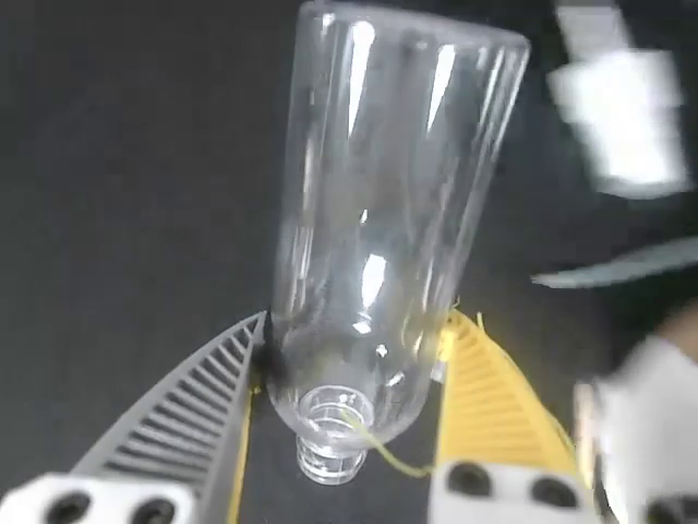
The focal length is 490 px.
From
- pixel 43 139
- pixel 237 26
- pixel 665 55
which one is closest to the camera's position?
pixel 665 55

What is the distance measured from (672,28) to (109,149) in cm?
23.9

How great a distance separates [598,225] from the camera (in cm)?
18.5

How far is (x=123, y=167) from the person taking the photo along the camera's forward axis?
247 mm

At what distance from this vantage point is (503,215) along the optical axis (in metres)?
0.195

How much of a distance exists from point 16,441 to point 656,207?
38.9cm

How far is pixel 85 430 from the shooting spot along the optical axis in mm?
308

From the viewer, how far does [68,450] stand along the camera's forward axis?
31.8 centimetres

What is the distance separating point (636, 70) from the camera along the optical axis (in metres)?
0.156

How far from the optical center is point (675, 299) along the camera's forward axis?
0.597ft

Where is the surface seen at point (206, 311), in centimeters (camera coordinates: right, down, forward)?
(-6.6, 2.9, 25.4)

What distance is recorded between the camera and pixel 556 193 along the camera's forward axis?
187mm

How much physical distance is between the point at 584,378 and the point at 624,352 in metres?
0.018

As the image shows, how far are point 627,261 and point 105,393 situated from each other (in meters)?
0.279

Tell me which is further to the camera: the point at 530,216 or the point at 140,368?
the point at 140,368

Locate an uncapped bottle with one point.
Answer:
[382, 218]

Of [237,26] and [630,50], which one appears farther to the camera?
[237,26]

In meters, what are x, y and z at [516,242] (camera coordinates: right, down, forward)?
(0.071, -0.005, 0.196)
